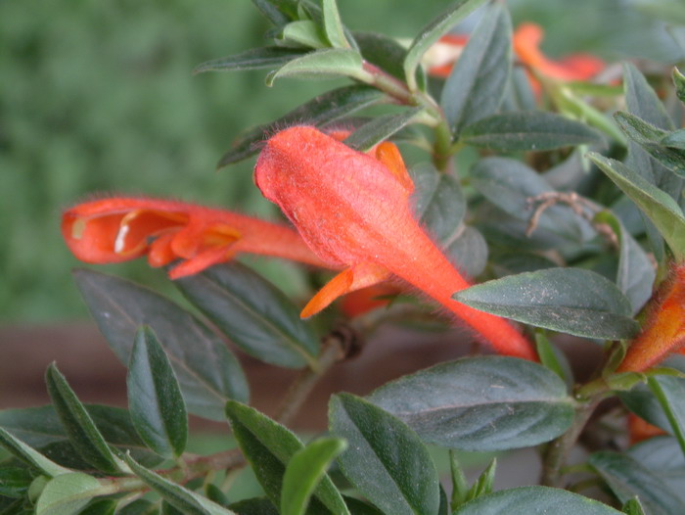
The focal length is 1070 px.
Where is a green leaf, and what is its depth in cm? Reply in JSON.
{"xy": [479, 403], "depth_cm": 17.0}
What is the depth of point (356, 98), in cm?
17.8
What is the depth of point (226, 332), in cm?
21.4
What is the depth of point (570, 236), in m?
0.21
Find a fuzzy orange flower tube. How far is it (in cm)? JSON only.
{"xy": [366, 224], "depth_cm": 16.5}
